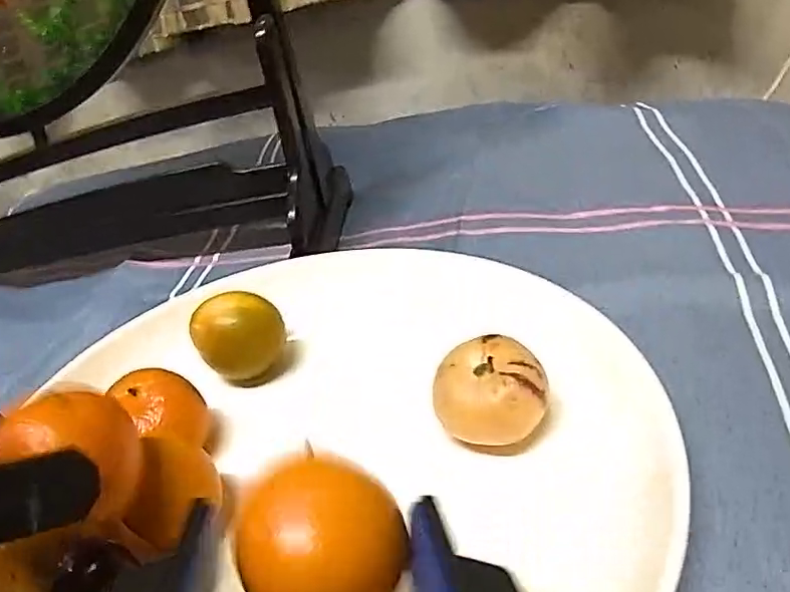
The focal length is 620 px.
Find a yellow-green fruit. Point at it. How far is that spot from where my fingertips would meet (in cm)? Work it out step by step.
Where the fingertips would meet: at (320, 527), depth ≈ 12.9 cm
Yellow-green fruit: at (235, 330), depth ≈ 25.7 cm
Ahead = object depth - fingertip depth = 25.7 - 12.9 = 12.8 cm
Right of the fingertips ≈ -3.4 cm
Down from the fingertips ≈ -4.8 cm
Straight-line distance = √(ahead² + right² + down²) = √(12.8² + (-3.4)² + (-4.8)²) = 14.1 cm
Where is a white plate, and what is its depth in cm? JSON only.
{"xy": [586, 516], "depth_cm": 16.7}
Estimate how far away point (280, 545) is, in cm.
10.1
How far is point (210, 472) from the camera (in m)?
0.20
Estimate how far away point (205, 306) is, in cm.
26.5
